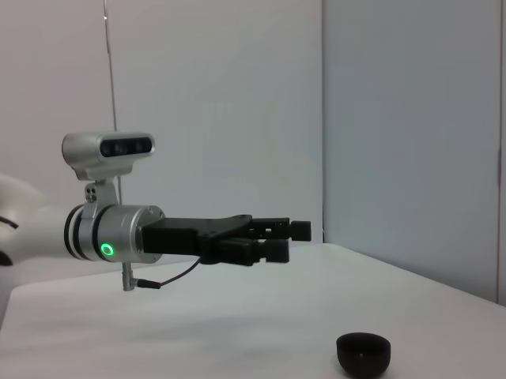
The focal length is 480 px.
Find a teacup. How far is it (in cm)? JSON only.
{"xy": [364, 352], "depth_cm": 45.2}
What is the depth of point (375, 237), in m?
0.86
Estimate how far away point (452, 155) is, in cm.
69.9
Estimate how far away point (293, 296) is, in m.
0.68
